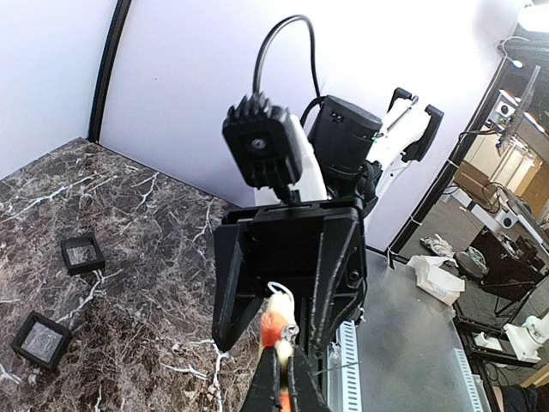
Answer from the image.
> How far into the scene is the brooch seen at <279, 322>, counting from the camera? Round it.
10 cm.
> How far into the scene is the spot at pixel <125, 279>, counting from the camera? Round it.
46 cm.
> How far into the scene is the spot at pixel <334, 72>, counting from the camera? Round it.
66 cm.
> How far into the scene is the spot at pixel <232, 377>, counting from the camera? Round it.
39 cm.
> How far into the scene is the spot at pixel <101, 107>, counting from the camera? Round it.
77 cm.
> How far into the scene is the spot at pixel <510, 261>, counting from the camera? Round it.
248 cm.
